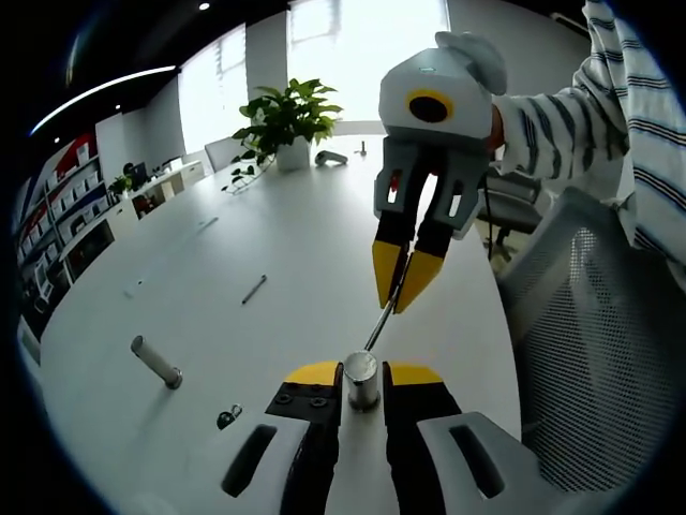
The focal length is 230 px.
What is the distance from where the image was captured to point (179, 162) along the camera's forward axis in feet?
8.142

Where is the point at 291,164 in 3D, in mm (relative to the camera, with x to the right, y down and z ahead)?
(-251, -364, 764)

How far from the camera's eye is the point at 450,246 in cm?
32.7

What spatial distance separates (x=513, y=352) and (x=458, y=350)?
9.2 cm

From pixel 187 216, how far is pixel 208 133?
11.073 ft

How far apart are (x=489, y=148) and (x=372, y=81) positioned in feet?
8.112

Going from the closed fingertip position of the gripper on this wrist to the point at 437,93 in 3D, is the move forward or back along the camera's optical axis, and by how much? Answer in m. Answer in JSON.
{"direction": "back", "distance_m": 0.021}

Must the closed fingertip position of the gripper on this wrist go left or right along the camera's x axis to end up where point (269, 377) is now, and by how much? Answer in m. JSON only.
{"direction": "left", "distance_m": 0.084}

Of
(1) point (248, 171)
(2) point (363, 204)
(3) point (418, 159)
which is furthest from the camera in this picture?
(1) point (248, 171)

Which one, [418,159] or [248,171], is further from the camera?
[248,171]

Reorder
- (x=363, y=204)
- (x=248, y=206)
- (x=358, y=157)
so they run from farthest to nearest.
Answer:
(x=358, y=157)
(x=248, y=206)
(x=363, y=204)

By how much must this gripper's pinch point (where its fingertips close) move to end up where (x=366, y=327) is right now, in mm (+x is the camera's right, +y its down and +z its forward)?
(4, 6, 104)

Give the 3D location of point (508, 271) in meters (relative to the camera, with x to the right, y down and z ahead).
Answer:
(0.192, 0.012, 0.247)

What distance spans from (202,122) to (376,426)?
417.5cm

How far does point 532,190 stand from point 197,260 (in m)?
1.885

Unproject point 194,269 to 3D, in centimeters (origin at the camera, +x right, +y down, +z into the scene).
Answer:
(-27.5, 1.2, 30.9)

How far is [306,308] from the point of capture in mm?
243

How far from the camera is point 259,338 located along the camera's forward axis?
0.686 ft

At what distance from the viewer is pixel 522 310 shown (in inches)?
8.70

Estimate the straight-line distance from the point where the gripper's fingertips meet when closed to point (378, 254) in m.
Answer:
0.077

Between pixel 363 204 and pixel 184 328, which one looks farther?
pixel 363 204

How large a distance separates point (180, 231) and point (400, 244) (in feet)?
1.850

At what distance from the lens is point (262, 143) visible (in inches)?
25.82

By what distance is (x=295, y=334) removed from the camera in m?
0.215

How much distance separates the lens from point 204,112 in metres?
2.361

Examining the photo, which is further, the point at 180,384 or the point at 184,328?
the point at 184,328

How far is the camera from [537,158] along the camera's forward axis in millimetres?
150
